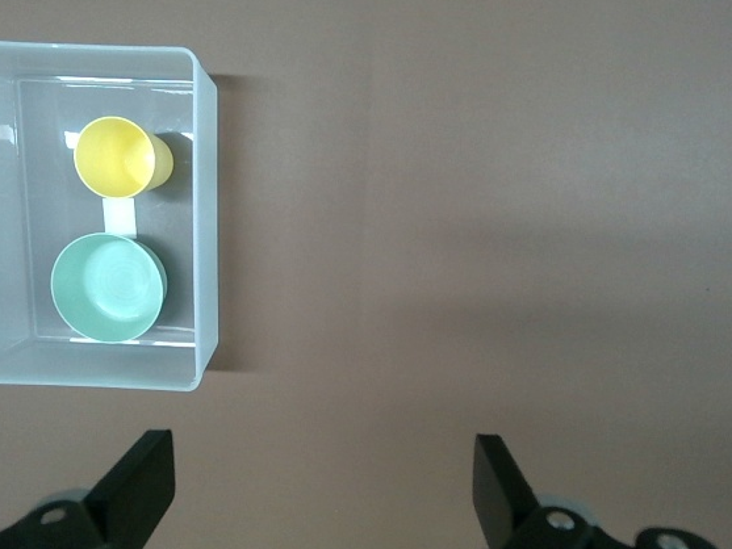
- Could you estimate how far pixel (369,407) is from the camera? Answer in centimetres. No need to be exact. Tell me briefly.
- Roughly 61 cm from the viewpoint.
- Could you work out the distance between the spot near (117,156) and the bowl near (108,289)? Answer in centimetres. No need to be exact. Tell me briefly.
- Around 15 cm.
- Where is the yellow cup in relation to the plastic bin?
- The yellow cup is inside the plastic bin.
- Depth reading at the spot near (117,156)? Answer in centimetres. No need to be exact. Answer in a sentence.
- It's roughly 53 cm from the lens.
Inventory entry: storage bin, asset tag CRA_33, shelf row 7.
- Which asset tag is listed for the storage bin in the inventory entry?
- The storage bin's asset tag is CRA_33.
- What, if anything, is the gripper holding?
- Nothing
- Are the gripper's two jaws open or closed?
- Open
